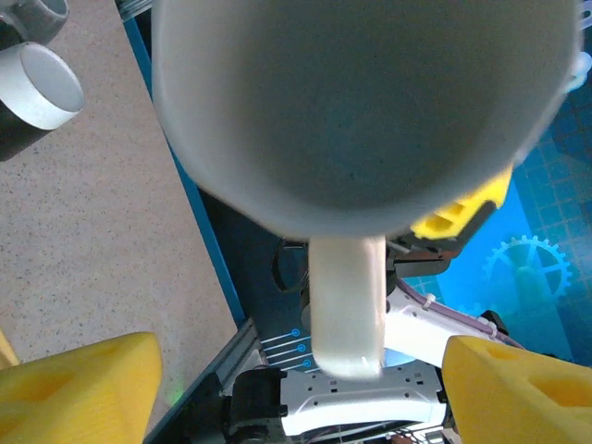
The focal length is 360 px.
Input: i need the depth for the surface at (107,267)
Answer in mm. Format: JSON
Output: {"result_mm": 453}
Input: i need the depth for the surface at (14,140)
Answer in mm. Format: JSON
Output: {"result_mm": 339}
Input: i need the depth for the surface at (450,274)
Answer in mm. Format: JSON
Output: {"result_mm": 723}
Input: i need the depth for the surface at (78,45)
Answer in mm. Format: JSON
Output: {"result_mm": 549}
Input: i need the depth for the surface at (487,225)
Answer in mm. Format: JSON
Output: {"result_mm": 695}
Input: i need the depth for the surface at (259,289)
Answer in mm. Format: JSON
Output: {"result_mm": 784}
